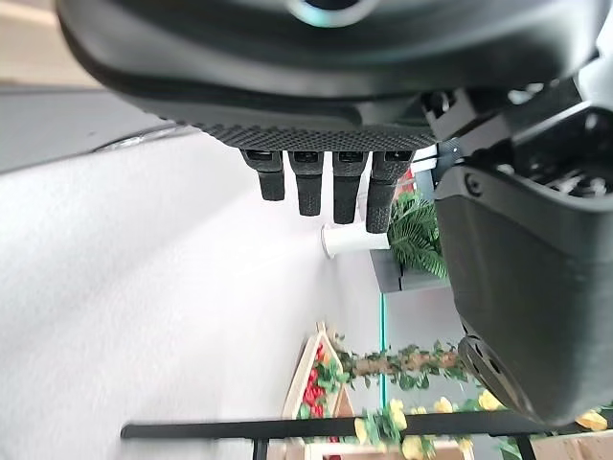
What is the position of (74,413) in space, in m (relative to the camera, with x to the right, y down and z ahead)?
(-0.422, 0.298, 0.489)

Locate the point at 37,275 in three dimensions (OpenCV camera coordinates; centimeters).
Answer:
(-48.3, 6.2, 49.0)

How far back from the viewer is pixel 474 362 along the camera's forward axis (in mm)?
86

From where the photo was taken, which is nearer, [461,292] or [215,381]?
[461,292]

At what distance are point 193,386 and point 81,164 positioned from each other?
585 millimetres

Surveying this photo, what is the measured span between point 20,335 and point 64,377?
0.100 meters

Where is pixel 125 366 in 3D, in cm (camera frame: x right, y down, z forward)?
(-40.2, 26.2, 59.6)

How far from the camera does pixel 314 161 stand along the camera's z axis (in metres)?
0.127

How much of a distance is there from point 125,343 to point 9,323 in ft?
0.673

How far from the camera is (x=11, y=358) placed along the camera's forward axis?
42.9 centimetres

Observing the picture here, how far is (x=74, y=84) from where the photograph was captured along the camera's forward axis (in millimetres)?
199

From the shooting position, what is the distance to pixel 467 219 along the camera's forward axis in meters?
0.062

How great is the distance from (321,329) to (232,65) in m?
1.729

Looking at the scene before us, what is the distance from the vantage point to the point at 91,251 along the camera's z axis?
1.924ft

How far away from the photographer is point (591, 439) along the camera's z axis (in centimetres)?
32.4

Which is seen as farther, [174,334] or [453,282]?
[174,334]

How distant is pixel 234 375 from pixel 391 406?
25.15 inches

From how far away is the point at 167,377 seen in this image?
0.683 metres

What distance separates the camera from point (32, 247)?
19.36 inches

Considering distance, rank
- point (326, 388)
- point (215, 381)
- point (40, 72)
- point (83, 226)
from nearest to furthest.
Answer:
point (40, 72) < point (83, 226) < point (215, 381) < point (326, 388)

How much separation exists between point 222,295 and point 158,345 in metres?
0.284

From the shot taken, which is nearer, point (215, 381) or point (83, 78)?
point (83, 78)

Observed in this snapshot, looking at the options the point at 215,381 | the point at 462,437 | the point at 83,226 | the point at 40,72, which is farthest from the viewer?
the point at 215,381
